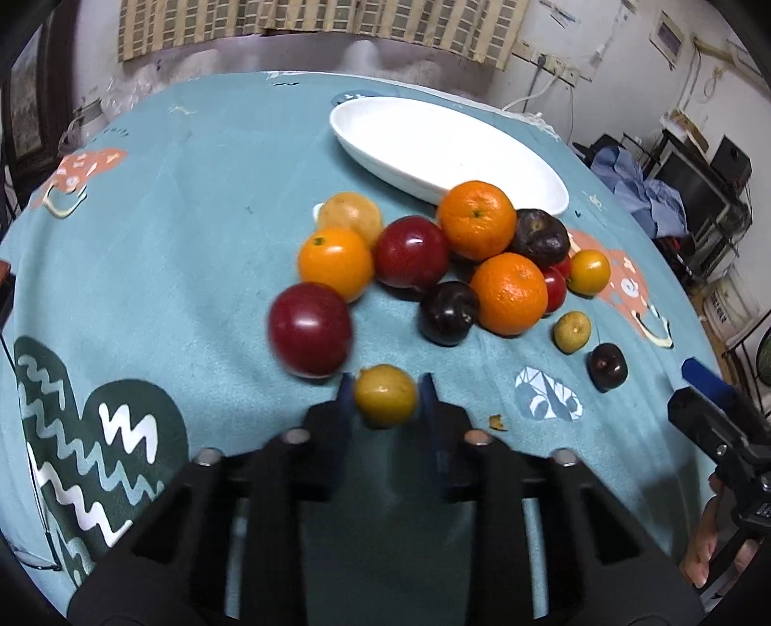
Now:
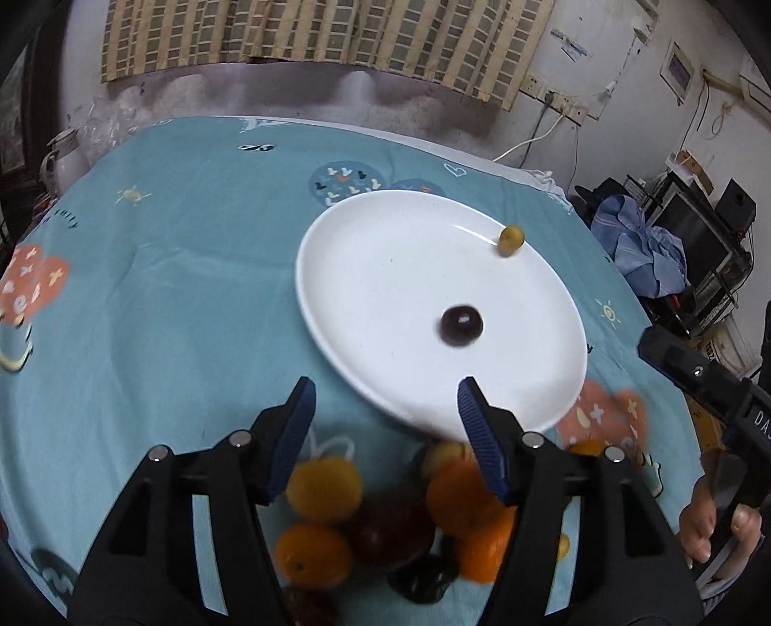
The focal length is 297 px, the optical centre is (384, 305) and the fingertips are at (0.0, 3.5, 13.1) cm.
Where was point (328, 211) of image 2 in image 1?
[349, 102]
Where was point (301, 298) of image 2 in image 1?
[336, 127]
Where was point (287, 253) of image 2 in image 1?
[318, 129]
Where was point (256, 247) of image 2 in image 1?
[291, 126]
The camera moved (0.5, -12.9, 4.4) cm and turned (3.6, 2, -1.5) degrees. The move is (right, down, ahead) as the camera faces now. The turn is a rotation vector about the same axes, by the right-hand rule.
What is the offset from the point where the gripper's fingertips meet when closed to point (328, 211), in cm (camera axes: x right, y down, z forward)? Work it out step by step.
Match in image 1: (349, 102)
Lens distortion: too large to triangulate
Depth by eye ≈ 23.4 cm
Right of the camera ≈ -4.6 cm
Down from the camera ≈ -7.8 cm
From the fingertips = (right, down, depth) − fingertips = (-4.6, -7.8, 23.4) − (0.0, 3.5, 13.1) = (-4.6, -11.3, 10.3) cm
Would closing now pinch that exact spot? no
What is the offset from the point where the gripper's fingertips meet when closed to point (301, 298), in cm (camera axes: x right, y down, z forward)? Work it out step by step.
Match in image 1: (336, 127)
Lens distortion: too large to triangulate
Depth by eye ≈ 17.3 cm
Right of the camera ≈ -5.0 cm
Down from the camera ≈ -0.4 cm
From the fingertips = (right, down, depth) − fingertips = (-5.0, -0.4, 17.3) − (0.0, 3.5, 13.1) = (-5.0, -3.9, 4.2) cm
Would closing now pinch that exact spot? no
